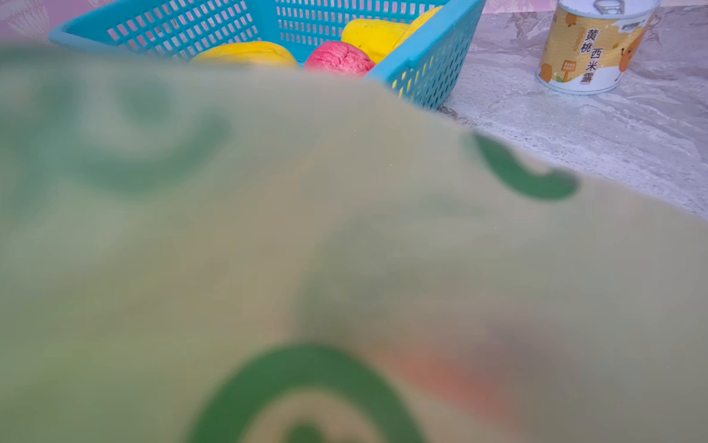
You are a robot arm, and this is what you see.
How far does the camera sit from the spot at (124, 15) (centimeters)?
Looks like 32.7cm.
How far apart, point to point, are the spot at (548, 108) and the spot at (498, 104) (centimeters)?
It comes to 4.3cm.
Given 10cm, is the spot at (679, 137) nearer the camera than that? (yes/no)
no
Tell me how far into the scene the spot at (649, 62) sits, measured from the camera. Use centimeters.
Roughly 29.9cm from the viewpoint.
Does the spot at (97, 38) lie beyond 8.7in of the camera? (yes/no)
yes
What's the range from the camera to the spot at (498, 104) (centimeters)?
I'd say 29.4cm.
